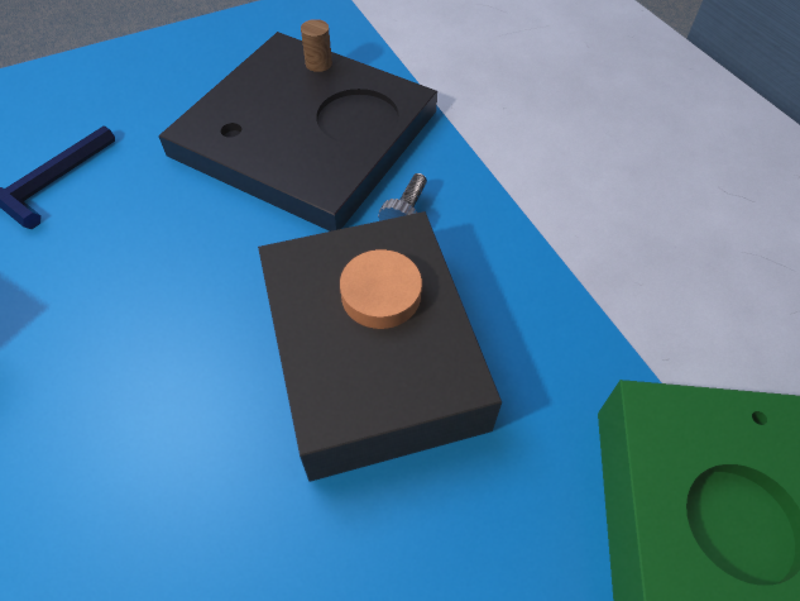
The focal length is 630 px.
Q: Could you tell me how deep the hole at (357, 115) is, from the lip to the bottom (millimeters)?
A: 4
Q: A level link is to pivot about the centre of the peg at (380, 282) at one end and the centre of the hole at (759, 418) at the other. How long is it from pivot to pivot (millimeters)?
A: 146
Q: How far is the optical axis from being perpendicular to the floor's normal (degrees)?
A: 56
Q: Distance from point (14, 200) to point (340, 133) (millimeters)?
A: 163
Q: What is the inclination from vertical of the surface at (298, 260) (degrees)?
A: 90
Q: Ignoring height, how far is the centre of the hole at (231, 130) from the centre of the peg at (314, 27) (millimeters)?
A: 70
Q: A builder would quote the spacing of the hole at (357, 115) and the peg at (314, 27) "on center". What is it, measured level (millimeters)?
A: 50
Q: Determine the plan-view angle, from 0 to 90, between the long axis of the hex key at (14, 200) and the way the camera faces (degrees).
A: 38
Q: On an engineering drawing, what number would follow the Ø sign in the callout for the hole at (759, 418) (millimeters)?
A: 5
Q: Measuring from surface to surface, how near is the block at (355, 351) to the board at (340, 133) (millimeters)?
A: 21
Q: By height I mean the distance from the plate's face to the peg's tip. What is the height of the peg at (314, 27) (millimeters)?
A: 22
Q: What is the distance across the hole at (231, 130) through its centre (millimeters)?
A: 11
